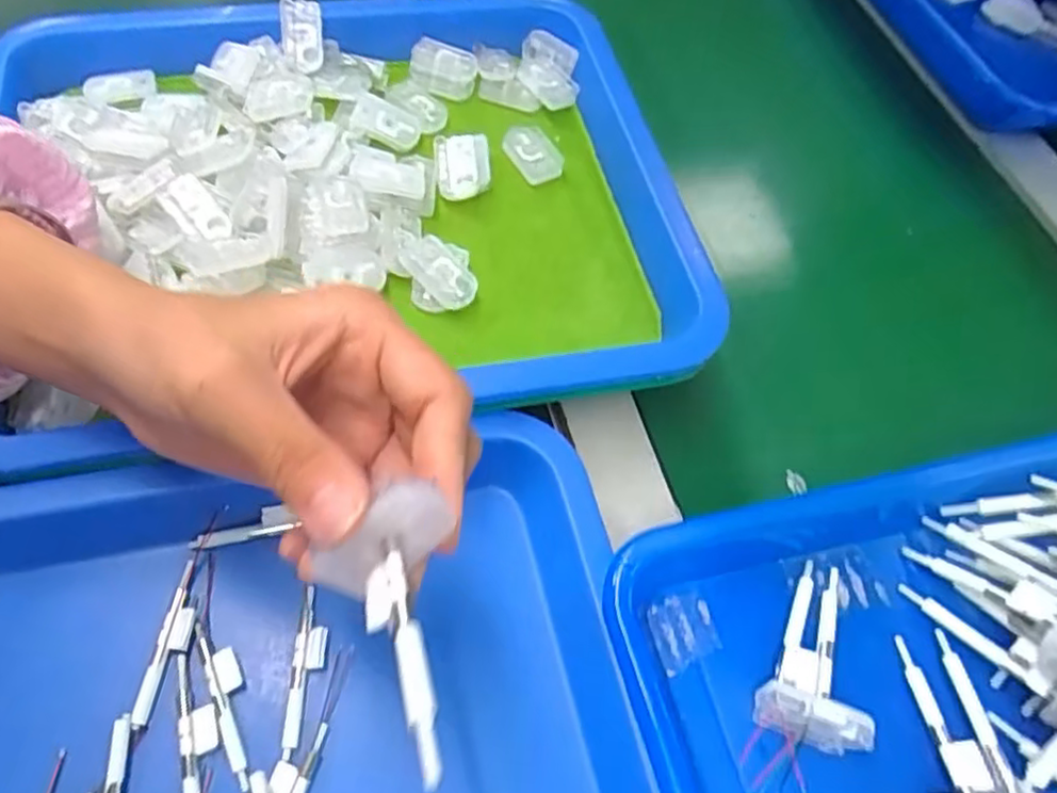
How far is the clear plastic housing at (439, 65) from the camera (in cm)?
42.5
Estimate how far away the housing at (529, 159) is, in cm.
40.1
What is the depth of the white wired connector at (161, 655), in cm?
27.3
